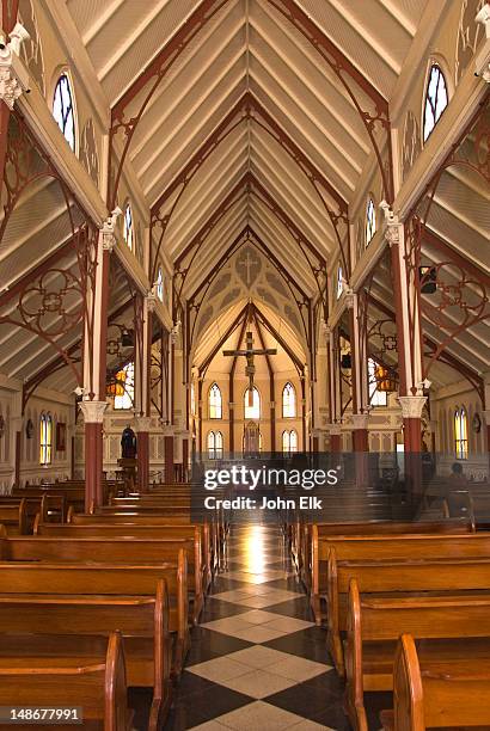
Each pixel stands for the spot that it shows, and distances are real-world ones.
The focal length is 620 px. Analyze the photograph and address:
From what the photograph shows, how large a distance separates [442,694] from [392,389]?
25.6 meters

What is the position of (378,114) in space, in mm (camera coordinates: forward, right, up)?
(14766, 3169, 5982)

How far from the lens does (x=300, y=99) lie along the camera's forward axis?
18031 mm

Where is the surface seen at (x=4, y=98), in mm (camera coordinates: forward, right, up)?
(8047, -3121, 3461)

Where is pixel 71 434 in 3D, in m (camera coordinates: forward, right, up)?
(31.73, -8.89, -3.51)

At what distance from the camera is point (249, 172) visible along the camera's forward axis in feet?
87.5

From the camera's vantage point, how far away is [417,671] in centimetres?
288

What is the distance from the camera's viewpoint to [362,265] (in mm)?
18328

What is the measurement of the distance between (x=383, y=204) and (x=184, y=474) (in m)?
21.4

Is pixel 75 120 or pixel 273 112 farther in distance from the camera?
pixel 273 112

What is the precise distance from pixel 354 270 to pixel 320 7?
8.02 m

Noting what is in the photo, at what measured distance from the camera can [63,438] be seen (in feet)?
100

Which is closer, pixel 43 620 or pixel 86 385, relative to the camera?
pixel 43 620

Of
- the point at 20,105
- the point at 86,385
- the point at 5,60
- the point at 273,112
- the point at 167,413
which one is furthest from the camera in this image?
the point at 167,413

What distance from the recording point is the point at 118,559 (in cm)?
703

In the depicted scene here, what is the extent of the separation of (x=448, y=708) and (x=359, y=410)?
17231mm

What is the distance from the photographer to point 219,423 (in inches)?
1850

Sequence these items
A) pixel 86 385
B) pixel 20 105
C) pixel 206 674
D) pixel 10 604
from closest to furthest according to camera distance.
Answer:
pixel 10 604, pixel 206 674, pixel 20 105, pixel 86 385

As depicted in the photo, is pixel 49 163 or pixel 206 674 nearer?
pixel 206 674

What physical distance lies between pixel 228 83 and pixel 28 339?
10.5 metres

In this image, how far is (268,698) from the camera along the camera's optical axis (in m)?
5.83

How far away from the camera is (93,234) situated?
1435 centimetres

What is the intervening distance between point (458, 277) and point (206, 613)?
12.6 metres
